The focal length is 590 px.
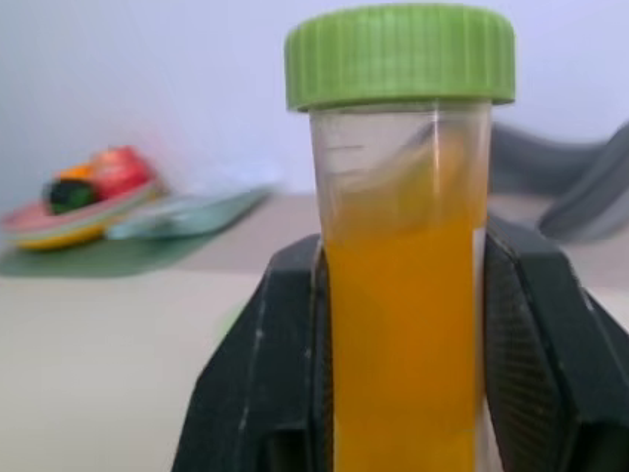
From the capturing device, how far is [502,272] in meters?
0.078

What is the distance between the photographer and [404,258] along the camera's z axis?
8.0 cm

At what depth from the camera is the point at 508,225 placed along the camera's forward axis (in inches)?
3.56

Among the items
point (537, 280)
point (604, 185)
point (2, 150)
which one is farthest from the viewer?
point (2, 150)

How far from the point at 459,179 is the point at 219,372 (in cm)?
4.0

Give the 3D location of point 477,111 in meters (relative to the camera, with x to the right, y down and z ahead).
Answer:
(0.022, -0.017, 0.079)

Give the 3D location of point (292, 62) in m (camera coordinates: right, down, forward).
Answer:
(-0.003, -0.024, 0.081)

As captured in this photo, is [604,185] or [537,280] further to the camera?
[604,185]

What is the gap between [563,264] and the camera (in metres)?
0.073

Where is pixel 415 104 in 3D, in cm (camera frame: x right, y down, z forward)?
(1.3, -1.7, 7.5)

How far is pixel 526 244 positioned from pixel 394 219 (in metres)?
0.019

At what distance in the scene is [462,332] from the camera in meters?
0.084

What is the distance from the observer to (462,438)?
88mm

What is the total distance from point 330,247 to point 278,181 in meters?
0.650

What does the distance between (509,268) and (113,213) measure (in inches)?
28.02

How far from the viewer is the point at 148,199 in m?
0.776

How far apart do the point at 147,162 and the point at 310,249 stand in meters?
0.771

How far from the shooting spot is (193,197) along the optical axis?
74.9 centimetres

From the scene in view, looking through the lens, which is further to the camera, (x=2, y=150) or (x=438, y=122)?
(x=2, y=150)

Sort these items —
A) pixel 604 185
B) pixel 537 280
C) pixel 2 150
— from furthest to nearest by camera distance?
pixel 2 150 > pixel 604 185 > pixel 537 280

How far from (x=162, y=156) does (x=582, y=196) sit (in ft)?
1.839

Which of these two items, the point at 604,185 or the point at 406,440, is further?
the point at 604,185

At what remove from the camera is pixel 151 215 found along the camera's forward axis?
0.646m
